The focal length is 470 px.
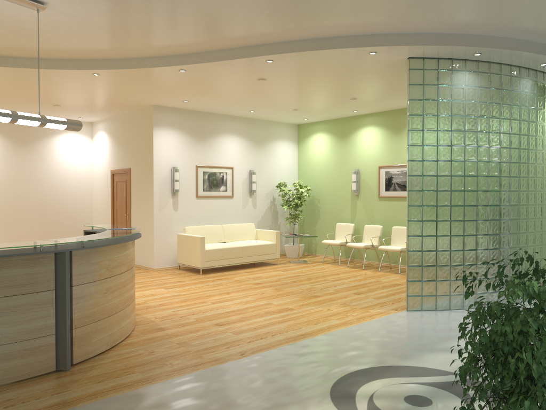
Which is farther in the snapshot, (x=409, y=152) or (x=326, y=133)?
(x=326, y=133)

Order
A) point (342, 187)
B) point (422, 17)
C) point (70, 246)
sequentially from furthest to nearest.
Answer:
point (342, 187) > point (422, 17) > point (70, 246)

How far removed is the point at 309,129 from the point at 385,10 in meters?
6.92

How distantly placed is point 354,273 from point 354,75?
3.93 m

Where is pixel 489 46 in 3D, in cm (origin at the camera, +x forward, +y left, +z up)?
(581, -266, 195)

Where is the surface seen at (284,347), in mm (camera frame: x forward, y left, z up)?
(4808, -117, -1450)

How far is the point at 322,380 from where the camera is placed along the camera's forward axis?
397 cm

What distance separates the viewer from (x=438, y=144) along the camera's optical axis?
6.27 m

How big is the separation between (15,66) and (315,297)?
548 centimetres

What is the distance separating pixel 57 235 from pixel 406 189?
26.8 ft

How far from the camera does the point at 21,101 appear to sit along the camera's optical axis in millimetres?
9194

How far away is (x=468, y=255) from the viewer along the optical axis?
639 cm

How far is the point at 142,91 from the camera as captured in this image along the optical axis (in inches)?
324

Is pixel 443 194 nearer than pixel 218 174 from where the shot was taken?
Yes

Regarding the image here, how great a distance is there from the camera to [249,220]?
11.2m

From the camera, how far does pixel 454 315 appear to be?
6.07 m

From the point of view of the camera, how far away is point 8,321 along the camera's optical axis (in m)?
3.86

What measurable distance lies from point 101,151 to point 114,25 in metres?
6.54

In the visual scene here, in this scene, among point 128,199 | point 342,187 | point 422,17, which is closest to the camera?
point 422,17

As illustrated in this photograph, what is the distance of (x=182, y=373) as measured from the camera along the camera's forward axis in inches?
162

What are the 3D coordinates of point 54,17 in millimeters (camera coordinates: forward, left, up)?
(5212, 2413, 2060)

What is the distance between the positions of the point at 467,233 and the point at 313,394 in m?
3.70

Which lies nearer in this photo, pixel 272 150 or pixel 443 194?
pixel 443 194
